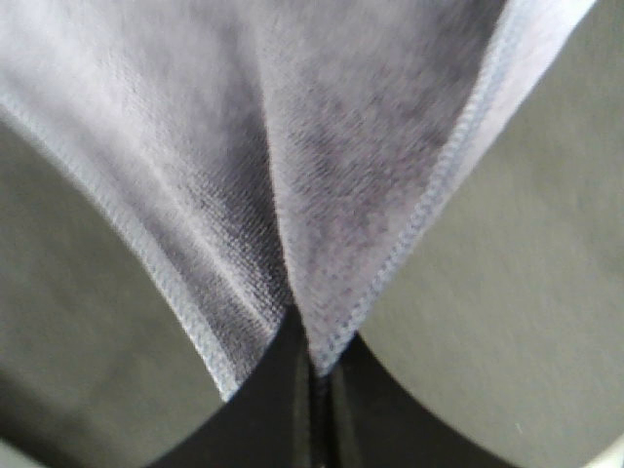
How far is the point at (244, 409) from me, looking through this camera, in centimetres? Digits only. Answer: 7.4
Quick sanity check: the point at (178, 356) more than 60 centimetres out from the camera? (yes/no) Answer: No.
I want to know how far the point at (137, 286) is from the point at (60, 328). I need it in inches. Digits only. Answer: 1.9
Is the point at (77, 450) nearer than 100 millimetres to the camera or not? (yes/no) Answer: No.
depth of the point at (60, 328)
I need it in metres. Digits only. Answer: 0.243
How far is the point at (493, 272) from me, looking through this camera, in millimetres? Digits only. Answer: 230
